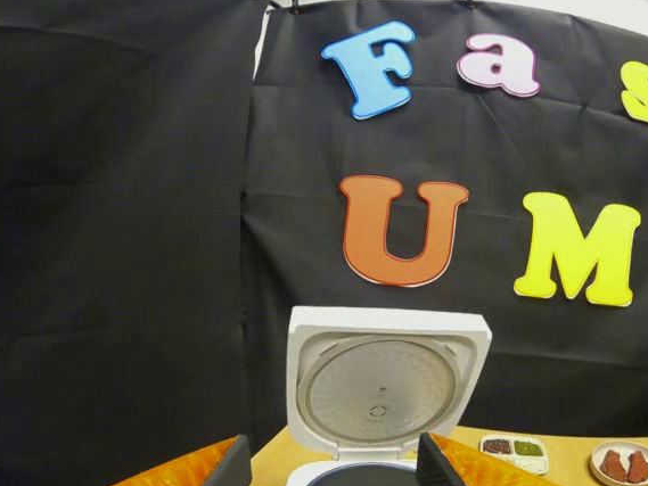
What is the depth value of the point at (460, 456)? A rough figure will do. Use a full sentence.
The camera is separated from the point at (460, 456) by 4 inches.
Determine whether the point at (172, 285) is positioned at a distance of less than 44 inches from the camera.
Yes.
In this picture, how far from the camera is the point at (252, 306)? A rough figure will do. Use a full sentence.
The estimated depth of the point at (252, 306) from the camera is 39 inches.
For the log: distance between the point at (355, 155) and the point at (172, 285)? A rough figure will do. Use a full sentence.
The segment joining the point at (355, 155) and the point at (172, 285) has a length of 23 inches.
How far is the point at (559, 172) from where the picture was taken? A rough figure will do. Use a full sentence.
The distance from the camera to the point at (559, 172) is 30 inches.
